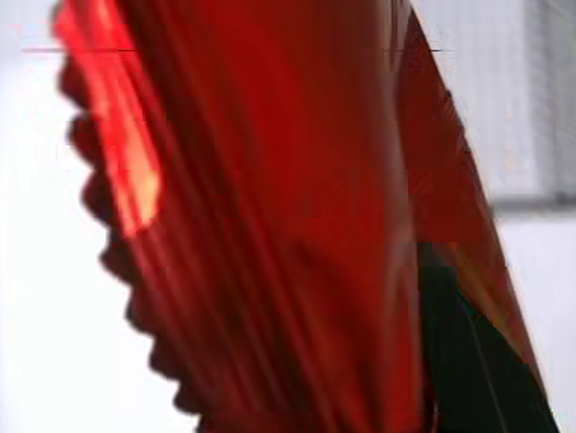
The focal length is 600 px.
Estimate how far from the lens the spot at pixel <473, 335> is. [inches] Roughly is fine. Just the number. 3
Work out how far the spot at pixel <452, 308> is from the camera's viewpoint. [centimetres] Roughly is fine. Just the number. 7
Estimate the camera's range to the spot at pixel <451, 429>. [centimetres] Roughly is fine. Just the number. 6
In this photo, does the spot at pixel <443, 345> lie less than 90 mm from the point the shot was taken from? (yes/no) yes
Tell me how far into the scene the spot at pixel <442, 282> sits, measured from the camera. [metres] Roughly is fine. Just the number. 0.08
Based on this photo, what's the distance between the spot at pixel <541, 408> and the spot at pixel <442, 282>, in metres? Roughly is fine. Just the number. 0.02
